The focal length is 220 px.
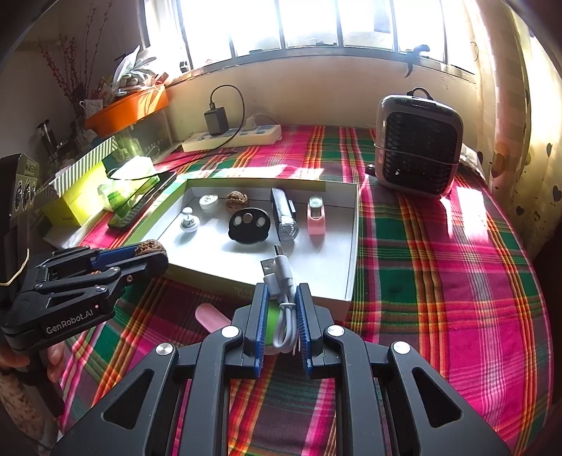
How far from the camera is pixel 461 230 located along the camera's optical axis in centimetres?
20.4

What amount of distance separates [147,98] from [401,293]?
675 millimetres

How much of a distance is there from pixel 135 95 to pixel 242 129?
31.3cm

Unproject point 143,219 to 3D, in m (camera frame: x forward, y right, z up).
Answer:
(0.309, -0.227, 0.026)

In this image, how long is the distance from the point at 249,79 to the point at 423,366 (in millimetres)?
624

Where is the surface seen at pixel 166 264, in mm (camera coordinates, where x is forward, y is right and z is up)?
(154, -90, -24)

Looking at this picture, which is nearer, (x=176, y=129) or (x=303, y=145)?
(x=303, y=145)

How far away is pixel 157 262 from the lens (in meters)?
0.148

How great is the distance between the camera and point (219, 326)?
5.81 inches

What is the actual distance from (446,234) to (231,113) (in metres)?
0.587

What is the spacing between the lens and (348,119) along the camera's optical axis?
1.574ft

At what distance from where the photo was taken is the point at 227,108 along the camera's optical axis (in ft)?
1.724

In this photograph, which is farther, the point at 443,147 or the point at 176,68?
the point at 176,68

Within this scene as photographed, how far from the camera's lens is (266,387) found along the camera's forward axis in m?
0.129

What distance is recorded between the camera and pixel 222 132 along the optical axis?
0.483 m

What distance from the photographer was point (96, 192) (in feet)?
1.245

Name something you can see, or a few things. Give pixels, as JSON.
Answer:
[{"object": "plaid cloth", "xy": [466, 218]}]

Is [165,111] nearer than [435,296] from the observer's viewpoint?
No
